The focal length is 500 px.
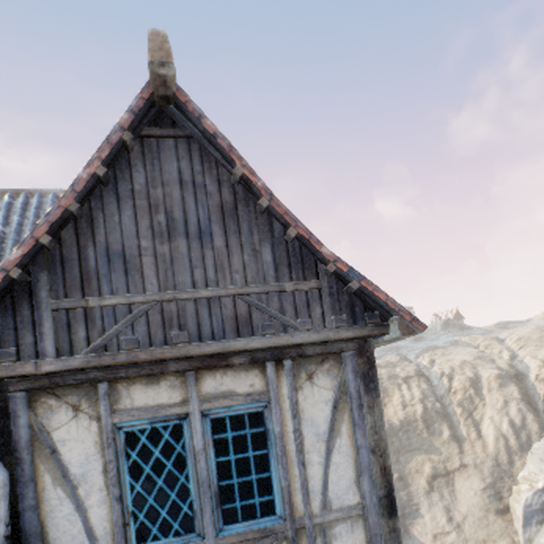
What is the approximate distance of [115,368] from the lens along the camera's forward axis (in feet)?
17.7

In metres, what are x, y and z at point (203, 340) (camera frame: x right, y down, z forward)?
(-0.70, 0.75, 5.48)

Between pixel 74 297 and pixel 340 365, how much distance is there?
2.88 metres

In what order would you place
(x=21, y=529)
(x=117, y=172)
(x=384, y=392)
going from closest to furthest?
(x=21, y=529) < (x=117, y=172) < (x=384, y=392)

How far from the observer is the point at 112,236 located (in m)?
5.64

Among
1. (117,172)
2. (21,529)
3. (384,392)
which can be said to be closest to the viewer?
(21,529)

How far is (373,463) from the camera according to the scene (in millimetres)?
5539

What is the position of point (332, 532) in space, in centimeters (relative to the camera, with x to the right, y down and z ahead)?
(67, 293, 527)

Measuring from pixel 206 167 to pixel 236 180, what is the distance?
0.39 meters

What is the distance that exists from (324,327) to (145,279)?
1.98 m

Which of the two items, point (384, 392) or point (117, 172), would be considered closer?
point (117, 172)

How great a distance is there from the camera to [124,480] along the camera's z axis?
16.9 feet

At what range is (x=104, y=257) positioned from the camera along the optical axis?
5572 millimetres

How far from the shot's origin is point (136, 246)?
5.65 meters

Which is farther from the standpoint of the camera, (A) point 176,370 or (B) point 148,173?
(B) point 148,173

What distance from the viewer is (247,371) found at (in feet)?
18.4

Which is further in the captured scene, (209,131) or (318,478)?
(209,131)

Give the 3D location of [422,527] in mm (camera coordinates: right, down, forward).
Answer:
(8613, 14765, 26390)

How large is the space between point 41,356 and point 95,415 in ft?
2.52

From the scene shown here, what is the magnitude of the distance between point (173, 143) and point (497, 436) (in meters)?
33.8

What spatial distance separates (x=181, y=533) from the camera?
5088mm

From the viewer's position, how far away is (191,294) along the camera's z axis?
5563mm

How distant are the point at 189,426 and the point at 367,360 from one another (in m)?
2.15
